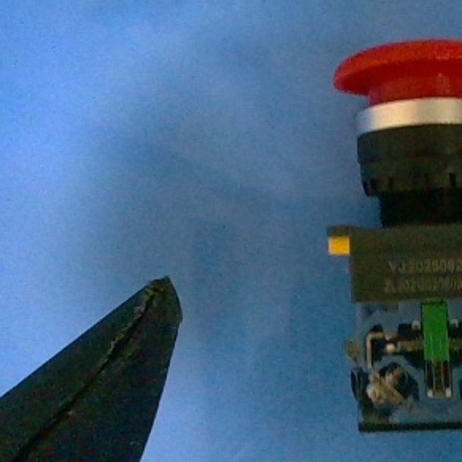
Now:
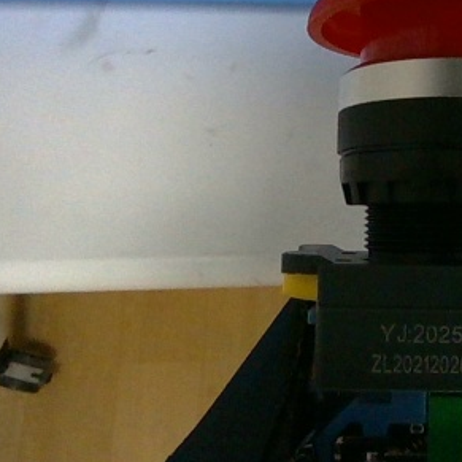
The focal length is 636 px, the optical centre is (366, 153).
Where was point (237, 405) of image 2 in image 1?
on the gripper
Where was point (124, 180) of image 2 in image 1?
out of view
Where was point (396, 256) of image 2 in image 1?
on the gripper
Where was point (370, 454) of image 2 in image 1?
moved
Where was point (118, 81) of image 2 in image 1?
out of view
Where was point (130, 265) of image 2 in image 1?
out of view
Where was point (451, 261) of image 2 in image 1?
on the gripper
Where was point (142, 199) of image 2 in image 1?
out of view
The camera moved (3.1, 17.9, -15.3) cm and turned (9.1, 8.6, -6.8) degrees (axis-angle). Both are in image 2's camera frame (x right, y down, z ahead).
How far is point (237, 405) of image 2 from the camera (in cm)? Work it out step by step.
Same point in image 1: it moves with the camera, so can't triangulate
Depth by eye ≈ 6.8 cm
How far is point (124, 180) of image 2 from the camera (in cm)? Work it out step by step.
Same point in image 1: out of view, so can't triangulate
Depth by eye ≈ 26.2 cm
